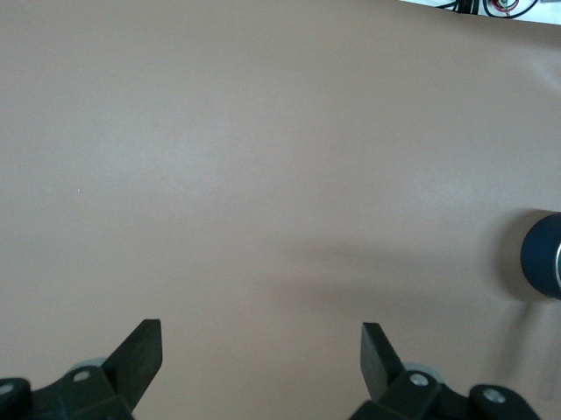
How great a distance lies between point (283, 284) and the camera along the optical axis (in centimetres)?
61.5

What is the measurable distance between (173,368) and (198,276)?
0.582 feet

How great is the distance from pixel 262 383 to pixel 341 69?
0.59 meters

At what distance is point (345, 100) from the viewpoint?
60.6 centimetres

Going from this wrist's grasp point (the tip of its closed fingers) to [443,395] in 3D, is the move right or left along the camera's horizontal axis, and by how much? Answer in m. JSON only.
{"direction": "right", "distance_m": 0.058}

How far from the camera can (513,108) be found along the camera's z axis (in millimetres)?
614

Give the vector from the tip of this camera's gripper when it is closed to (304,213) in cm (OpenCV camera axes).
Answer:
(4.9, -6.4, 44.7)

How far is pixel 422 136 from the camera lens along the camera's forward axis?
612 mm

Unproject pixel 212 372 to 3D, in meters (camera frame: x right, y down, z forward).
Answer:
(-0.129, 0.290, 0.617)

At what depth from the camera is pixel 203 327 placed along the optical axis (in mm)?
614

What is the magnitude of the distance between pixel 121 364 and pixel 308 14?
638 mm

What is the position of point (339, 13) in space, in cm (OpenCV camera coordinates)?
(10.0, -35.6, 59.9)

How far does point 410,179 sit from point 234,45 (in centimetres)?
39.5

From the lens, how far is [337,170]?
61.0cm

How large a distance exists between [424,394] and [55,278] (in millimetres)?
679

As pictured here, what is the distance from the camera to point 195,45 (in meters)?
0.59

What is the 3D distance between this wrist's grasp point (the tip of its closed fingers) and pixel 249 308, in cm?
46.6

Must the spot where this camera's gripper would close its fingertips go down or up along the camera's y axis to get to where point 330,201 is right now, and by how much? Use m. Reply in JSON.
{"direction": "up", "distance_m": 0.084}

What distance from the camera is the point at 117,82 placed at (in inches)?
23.36

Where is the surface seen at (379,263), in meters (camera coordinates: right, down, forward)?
(0.174, 0.091, 0.618)

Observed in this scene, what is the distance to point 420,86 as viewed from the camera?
608 millimetres

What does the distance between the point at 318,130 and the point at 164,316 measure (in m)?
0.43
